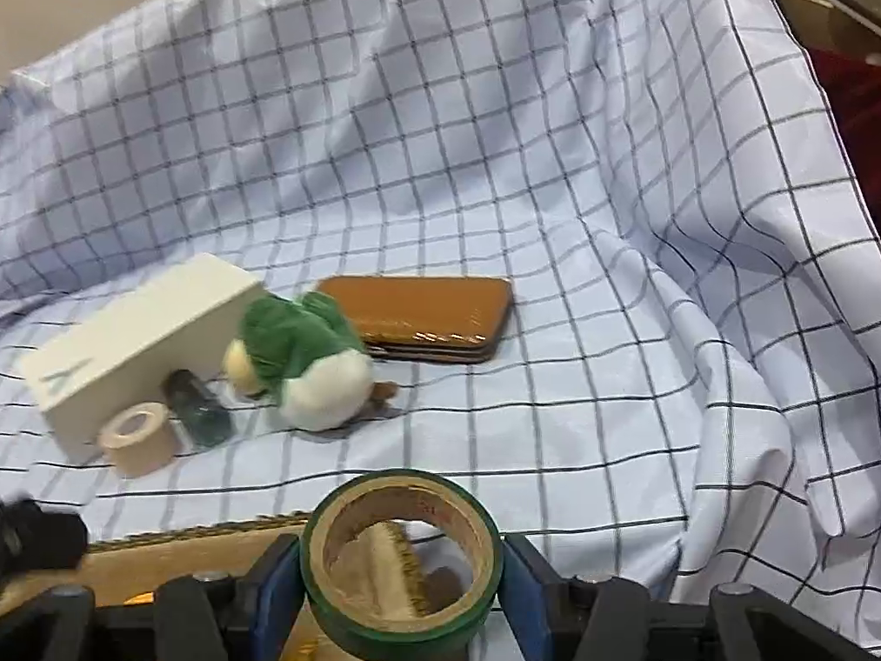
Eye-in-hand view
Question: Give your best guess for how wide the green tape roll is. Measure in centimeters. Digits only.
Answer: 3.9

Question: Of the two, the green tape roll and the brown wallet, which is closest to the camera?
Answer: green tape roll

